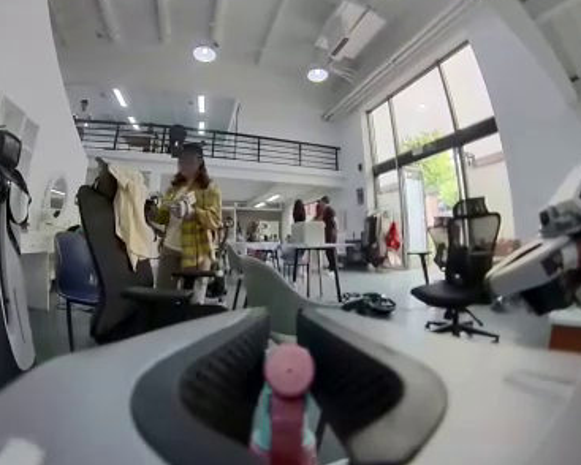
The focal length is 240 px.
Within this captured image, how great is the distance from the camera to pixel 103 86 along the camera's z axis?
442.0 centimetres

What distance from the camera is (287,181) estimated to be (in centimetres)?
608.9

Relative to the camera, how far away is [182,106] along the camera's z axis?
636.7 cm

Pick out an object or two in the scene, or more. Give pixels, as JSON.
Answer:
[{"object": "standing person", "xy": [190, 222]}, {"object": "spray bottle", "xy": [288, 421]}]

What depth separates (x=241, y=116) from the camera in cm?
577.1

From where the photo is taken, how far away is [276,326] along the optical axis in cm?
82.9

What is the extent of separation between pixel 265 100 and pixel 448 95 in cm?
459.9

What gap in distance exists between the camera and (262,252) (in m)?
4.304

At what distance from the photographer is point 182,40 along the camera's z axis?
4.627 metres

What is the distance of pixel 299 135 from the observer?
6340 mm

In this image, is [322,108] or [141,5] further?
[322,108]

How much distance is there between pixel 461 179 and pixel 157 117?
886.0cm

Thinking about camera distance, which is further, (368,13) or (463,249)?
(368,13)

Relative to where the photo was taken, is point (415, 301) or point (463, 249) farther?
point (415, 301)

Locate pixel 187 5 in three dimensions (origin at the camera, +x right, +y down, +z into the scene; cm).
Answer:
(-235.0, -514.1, 360.6)

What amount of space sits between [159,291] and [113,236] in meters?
0.420

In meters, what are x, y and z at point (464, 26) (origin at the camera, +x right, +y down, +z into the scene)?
(3.216, -3.466, 2.693)

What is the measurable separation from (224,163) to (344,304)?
17.339 ft
